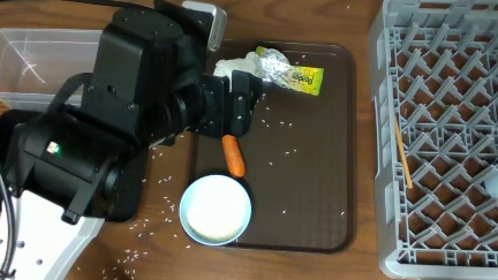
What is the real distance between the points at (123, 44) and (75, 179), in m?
0.106
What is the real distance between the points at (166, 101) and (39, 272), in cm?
18.3
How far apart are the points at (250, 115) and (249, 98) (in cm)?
3.4
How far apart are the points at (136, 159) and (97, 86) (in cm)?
6.6
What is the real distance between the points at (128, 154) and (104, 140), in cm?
2.2
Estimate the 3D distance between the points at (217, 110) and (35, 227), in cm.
21.2
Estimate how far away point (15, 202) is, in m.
0.387
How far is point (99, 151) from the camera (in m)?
0.388
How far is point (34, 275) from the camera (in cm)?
37.9
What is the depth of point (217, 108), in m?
0.521
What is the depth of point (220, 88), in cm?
51.0
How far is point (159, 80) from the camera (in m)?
0.431
